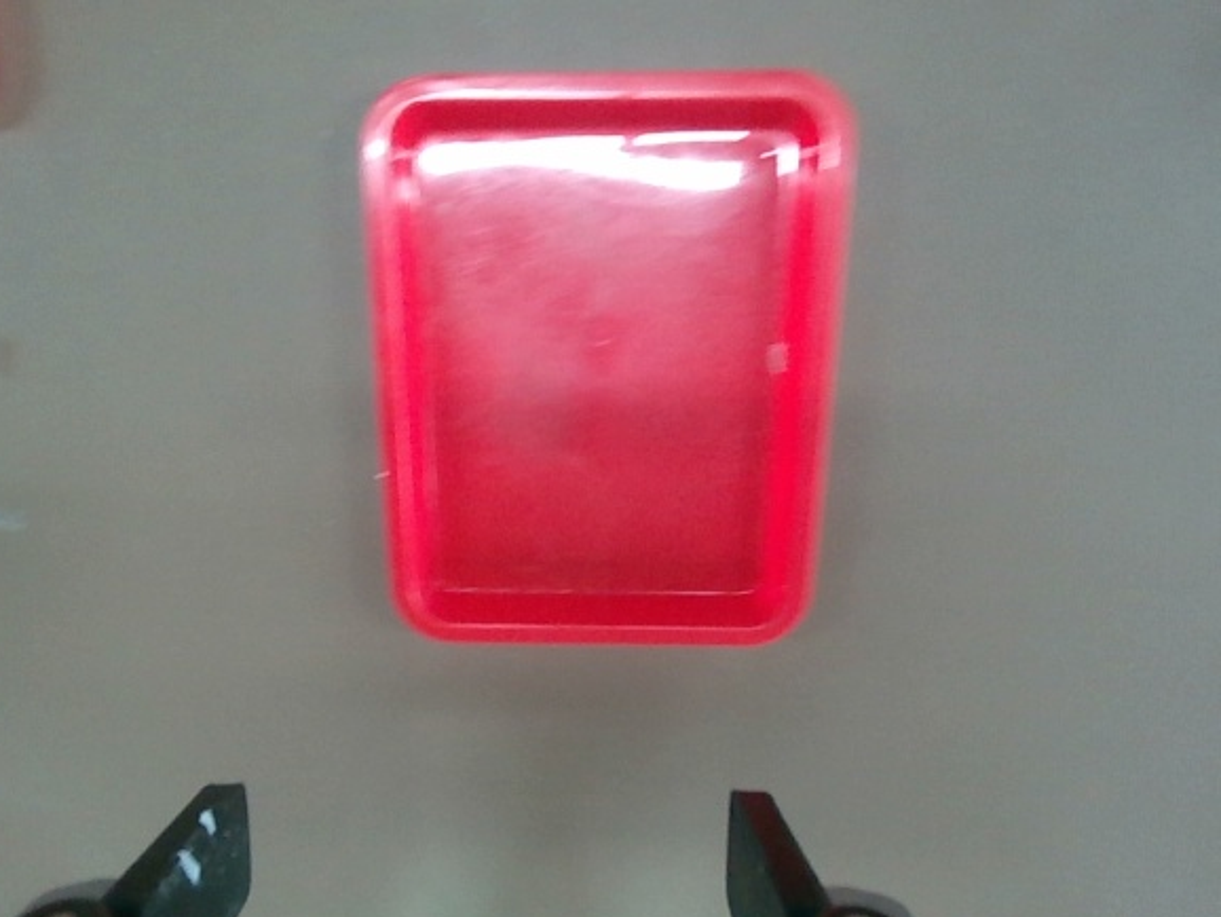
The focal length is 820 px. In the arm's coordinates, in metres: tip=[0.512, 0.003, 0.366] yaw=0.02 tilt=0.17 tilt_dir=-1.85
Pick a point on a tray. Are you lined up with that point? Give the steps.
Tray: pixel (609, 252)
Spot straight below the gripper: (555, 446)
Gap right in the picture ≈ 0.034 m
Gap up in the picture ≈ 0.117 m
Picture right, in the arm's axes = (cos(yaw), sin(yaw)) = (cos(0.02), sin(0.02)) = (1.000, 0.020)
Picture up, in the arm's axes = (-sin(yaw), cos(yaw)) = (-0.020, 1.000)
Move = gap right × picture right + gap up × picture up = 0.034 × (1.000, 0.020) + 0.117 × (-0.020, 1.000) = (0.032, 0.118) m
Goal = tip + move = (0.512, 0.003) + (0.032, 0.118) = (0.544, 0.121) m
Length of the move = √(0.032² + 0.118²) = 0.122 m
Lined up (within 0.02 m)? 0.122 ≥ 0.02, so no
